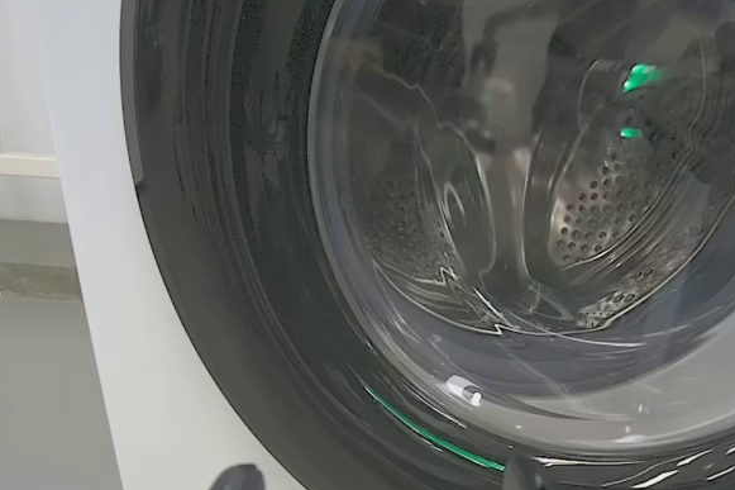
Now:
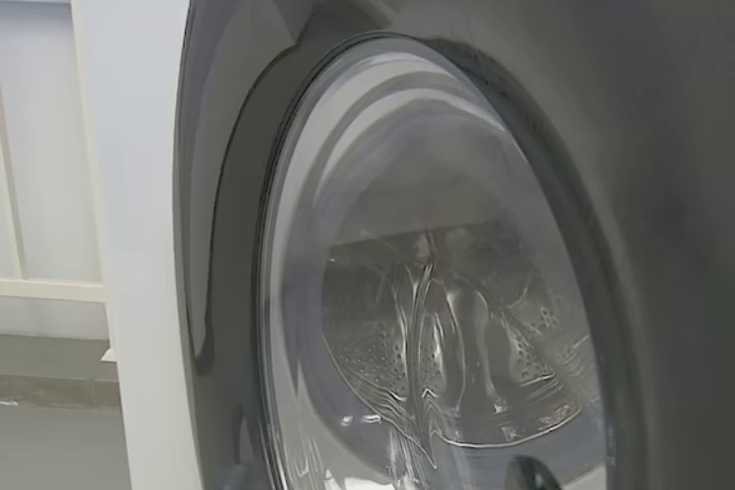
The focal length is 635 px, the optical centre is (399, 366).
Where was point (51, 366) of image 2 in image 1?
[35, 253]
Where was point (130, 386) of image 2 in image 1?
[87, 257]
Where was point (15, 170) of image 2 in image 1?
out of view
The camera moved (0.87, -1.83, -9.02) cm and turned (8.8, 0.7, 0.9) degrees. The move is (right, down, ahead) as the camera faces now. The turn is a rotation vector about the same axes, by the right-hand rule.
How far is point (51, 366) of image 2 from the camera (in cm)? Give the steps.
In image 1: (35, 253)
Lens distortion: small
Corrected for the turn = (35, 253) rotated by (-8.8, -0.7, -0.9) degrees = (29, 357)
Parallax in x = 29 - 51 = -22 px
Pixels from centre = 29 - 399 = -370 px
Depth = (focal length * move right - pixels from centre * move ahead) / parallax = (635 * 0.87 - (-370) * (-9.02)) / (-22) = (552.45 - 3337.4) / (-22) = -2784.95 / (-22) = 126.6 cm
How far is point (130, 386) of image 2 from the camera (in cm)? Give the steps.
In image 1: (87, 257)
Lens distortion: small
Corrected for the turn = (87, 257) rotated by (-8.8, -0.7, -0.9) degrees = (81, 360)
Parallax in x = 81 - 130 = -49 px
Pixels from centre = 81 - 399 = -318 px
Depth = (focal length * move right - pixels from centre * move ahead) / parallax = (635 * 0.87 - (-318) * (-9.02)) / (-49) = (552.45 - 2868.36) / (-49) = -2315.91 / (-49) = 47.3 cm
